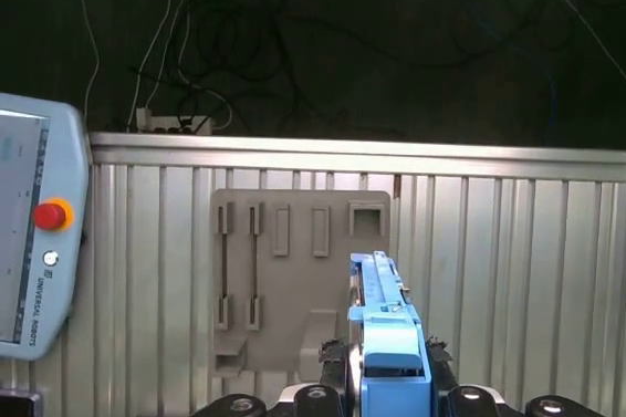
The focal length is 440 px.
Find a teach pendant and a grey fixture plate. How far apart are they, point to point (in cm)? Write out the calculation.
Teach pendant: at (32, 233), depth ≈ 48.8 cm
Grey fixture plate: at (299, 288), depth ≈ 51.6 cm
Gap across the image ≈ 30.5 cm
Depth gap = 51.6 - 48.8 = 2.8 cm
Straight-line distance = √(gap across the image² + depth gap²) = √(30.5² + 2.8²) = 30.6 cm
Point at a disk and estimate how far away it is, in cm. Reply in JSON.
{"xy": [381, 311], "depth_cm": 16.3}
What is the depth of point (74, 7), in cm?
135.6
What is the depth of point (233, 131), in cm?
135.5
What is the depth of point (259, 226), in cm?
49.4
